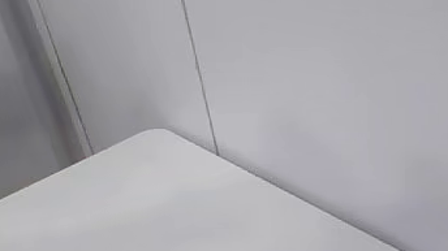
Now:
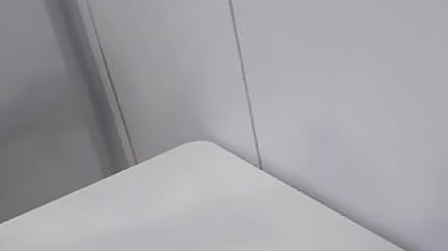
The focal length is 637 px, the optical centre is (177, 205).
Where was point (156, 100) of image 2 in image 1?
[111, 90]
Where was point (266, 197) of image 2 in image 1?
[227, 185]
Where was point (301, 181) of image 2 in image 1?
[261, 168]
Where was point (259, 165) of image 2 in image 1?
[216, 152]
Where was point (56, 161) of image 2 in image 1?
[10, 156]
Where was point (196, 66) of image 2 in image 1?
[150, 55]
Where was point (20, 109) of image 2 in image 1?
out of view
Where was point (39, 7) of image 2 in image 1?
out of view
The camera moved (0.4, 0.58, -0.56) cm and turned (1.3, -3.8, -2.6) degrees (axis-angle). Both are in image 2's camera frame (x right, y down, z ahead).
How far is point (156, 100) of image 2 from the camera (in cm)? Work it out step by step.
Match in image 1: (111, 90)
Lens distortion: small
Without the rotation = (111, 90) rotated by (-1.3, 3.8, 2.6) degrees = (159, 103)
Parallax in x = 159 - 156 = 3 px, too small to triangulate
Depth by eye ~ 87.5 cm
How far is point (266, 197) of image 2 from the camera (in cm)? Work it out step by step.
Match in image 1: (227, 185)
Lens distortion: small
Without the rotation = (227, 185) rotated by (-1.3, 3.8, 2.6) degrees = (270, 203)
Parallax in y = 203 - 197 = 6 px, too small to triangulate
Depth by eye ~ 62.1 cm
